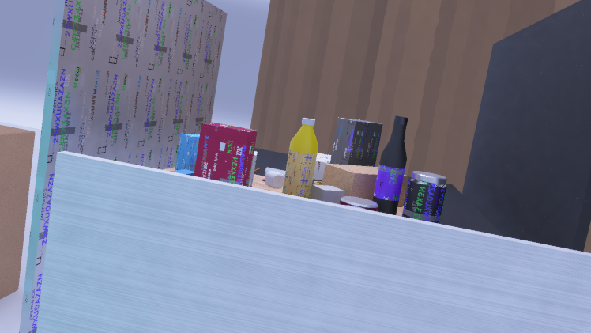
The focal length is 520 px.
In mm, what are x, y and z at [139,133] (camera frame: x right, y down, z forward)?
(-438, -93, 1465)

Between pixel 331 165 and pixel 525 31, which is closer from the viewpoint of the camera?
pixel 331 165

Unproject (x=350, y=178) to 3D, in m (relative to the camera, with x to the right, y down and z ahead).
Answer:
(0.131, 0.028, 1.240)

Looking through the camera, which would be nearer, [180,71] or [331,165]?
[331,165]

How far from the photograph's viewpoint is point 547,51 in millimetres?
1263

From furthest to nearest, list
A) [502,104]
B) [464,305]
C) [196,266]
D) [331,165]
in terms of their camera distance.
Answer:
[502,104]
[331,165]
[196,266]
[464,305]

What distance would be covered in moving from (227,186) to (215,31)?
1.33 metres

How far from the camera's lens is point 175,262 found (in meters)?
0.76

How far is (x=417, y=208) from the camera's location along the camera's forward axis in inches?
45.29

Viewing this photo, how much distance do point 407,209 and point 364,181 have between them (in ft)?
0.43

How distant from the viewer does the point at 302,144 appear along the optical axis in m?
1.18

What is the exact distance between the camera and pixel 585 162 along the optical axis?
93.8 cm

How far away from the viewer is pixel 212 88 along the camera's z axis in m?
2.04

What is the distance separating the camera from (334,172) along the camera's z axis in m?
1.29

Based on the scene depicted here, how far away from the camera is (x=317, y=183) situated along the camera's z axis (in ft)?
4.50

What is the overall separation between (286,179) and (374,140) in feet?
1.24

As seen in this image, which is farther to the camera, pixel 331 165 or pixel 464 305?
pixel 331 165

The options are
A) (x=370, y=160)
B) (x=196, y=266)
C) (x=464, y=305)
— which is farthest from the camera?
(x=370, y=160)

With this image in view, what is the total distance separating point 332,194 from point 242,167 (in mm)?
273

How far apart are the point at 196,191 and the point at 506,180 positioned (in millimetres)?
991

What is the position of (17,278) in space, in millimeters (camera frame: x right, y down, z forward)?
(-1085, 438, 2059)

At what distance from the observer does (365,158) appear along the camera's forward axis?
144.9 centimetres

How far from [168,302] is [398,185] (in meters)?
0.61
